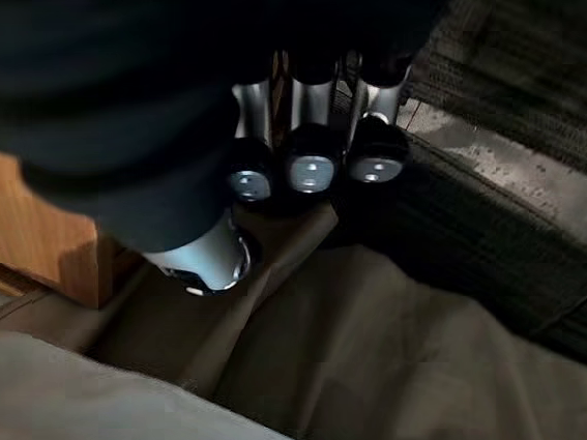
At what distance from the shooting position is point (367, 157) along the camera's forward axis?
0.104m

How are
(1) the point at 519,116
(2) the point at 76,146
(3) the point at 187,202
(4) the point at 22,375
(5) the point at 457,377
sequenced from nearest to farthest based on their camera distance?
(2) the point at 76,146, (3) the point at 187,202, (4) the point at 22,375, (5) the point at 457,377, (1) the point at 519,116

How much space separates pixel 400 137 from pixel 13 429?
0.187 meters

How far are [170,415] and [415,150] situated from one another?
0.519 meters

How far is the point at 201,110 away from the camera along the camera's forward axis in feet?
0.232

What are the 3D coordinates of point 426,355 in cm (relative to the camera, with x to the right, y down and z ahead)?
(13.6, 14.0, 32.1)

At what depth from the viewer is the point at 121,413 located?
0.137 m

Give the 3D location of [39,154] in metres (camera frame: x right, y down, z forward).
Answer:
(-0.056, -0.014, 0.069)

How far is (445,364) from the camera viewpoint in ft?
1.047

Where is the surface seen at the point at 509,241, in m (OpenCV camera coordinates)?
(0.377, 0.038, 0.550)

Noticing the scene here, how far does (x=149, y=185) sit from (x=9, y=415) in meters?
0.136

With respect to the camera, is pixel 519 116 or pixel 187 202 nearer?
pixel 187 202

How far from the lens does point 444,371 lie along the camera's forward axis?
314 mm

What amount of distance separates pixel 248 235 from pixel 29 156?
0.091m

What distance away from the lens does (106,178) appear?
73mm

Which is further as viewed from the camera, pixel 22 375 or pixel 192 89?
pixel 22 375

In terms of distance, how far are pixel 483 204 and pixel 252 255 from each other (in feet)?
1.710

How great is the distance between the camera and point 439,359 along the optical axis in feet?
1.056

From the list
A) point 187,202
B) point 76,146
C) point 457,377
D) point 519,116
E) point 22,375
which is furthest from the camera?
point 519,116

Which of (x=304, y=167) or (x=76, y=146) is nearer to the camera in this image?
(x=76, y=146)

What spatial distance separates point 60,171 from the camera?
0.074 m

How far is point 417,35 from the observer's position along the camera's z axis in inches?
2.97

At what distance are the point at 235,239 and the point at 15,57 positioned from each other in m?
0.087
